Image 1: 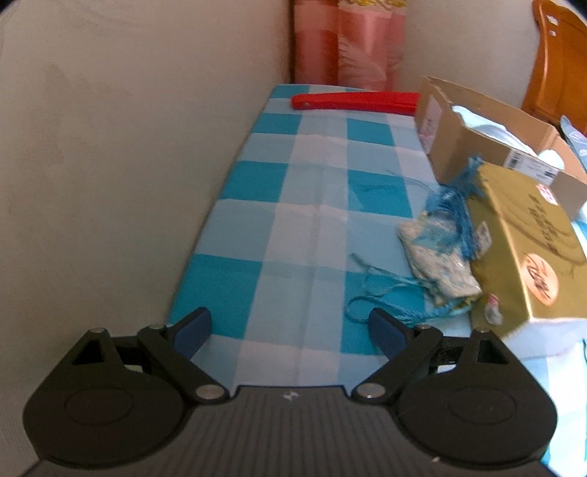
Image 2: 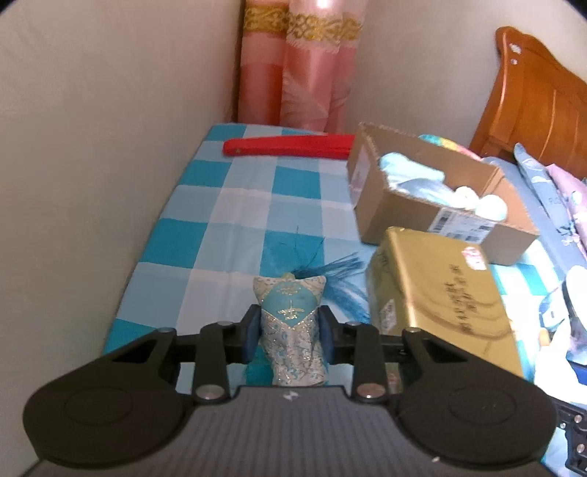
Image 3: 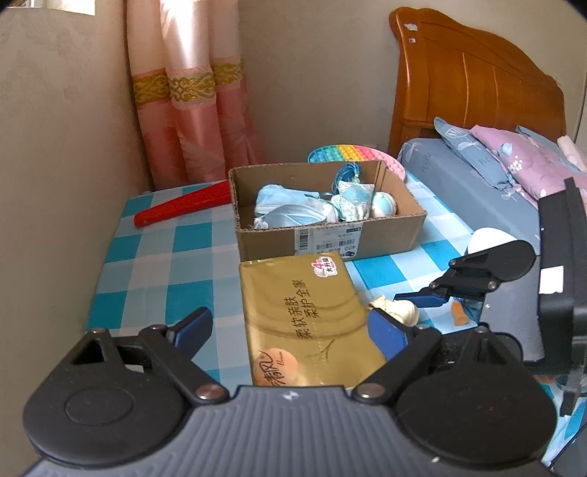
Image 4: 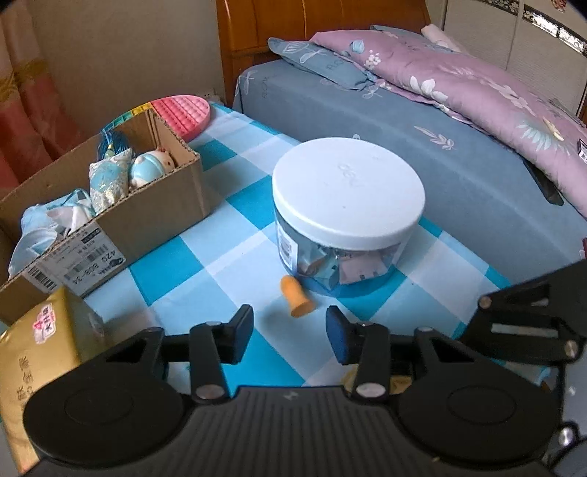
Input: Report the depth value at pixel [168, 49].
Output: 769 millimeters
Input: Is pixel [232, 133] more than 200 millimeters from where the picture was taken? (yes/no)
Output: Yes
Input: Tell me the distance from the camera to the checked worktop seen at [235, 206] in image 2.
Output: 275 millimeters
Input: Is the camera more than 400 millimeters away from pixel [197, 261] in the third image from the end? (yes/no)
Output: No
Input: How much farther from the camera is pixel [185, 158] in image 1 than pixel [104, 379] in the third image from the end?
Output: 109 millimeters
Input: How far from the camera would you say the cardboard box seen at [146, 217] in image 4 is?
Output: 189 millimeters
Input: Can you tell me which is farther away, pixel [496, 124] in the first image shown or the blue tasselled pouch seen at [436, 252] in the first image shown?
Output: Pixel [496, 124] in the first image shown
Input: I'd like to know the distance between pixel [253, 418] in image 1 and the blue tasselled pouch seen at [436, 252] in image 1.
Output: 153 millimeters
